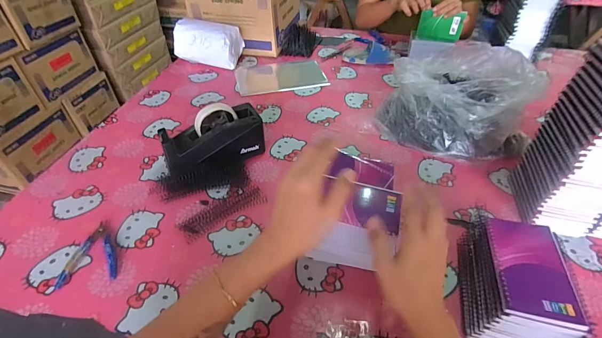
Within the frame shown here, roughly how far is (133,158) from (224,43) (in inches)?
17.56

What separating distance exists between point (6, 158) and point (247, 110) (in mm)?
1654

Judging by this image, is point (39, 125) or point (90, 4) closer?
point (39, 125)

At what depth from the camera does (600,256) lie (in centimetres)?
52.9

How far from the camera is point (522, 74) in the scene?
622 millimetres

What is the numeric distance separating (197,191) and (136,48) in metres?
2.248

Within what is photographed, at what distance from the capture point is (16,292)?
47.9cm

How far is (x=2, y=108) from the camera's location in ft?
5.119

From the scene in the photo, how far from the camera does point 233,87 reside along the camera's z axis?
0.945 meters

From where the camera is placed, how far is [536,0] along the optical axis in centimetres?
88.4

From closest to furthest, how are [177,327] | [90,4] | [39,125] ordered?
1. [177,327]
2. [39,125]
3. [90,4]

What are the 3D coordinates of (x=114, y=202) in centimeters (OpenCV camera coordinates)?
(-35.5, 6.5, 61.4)

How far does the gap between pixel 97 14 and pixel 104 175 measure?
6.230 feet

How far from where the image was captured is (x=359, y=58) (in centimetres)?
103.1

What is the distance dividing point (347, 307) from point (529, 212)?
0.368 meters

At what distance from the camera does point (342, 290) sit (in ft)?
1.591

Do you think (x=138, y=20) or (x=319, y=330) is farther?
(x=138, y=20)

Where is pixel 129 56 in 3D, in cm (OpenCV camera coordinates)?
(-124.8, -82.1, 234.6)

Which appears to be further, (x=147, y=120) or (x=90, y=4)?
(x=90, y=4)

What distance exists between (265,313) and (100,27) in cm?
231.2

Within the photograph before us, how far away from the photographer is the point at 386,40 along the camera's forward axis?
3.908ft

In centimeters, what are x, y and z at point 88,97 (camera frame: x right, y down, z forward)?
(-133.3, -44.8, 202.7)

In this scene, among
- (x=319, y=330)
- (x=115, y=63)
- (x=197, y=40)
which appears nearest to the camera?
(x=319, y=330)
